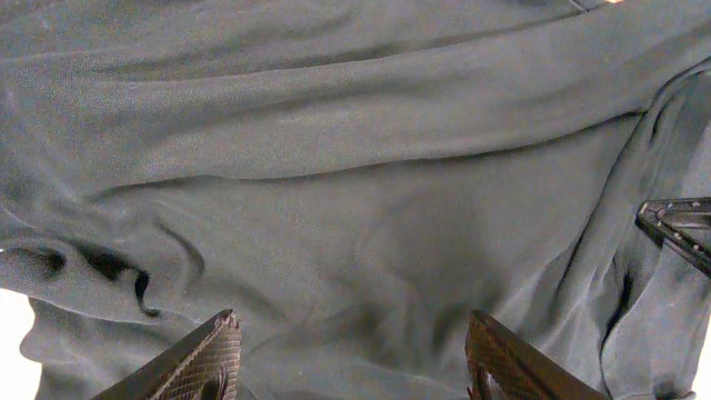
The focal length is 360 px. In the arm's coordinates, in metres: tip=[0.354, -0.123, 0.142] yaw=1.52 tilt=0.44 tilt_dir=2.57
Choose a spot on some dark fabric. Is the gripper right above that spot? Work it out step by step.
Dark fabric: at (353, 168)
Going straight down, the gripper lands at: (302, 233)
Error right in the image ≈ 0.036 m
Error up in the image ≈ 0.044 m
Image right, in the arm's axes = (cos(yaw), sin(yaw)) = (cos(1.52), sin(1.52)) = (0.051, 0.999)
Image up, in the arm's axes = (-sin(yaw), cos(yaw)) = (-0.999, 0.051)
Move = error right × image right + error up × image up = 0.036 × (0.051, 0.999) + 0.044 × (-0.999, 0.051) = (-0.042, 0.038) m
New position = tip + move = (0.354, -0.123) + (-0.042, 0.038) = (0.312, -0.085) m
Length of the move = √((-0.042)² + 0.038²) = 0.057 m
Lined up (within 0.02 m)? 0.057 ≥ 0.02, so no
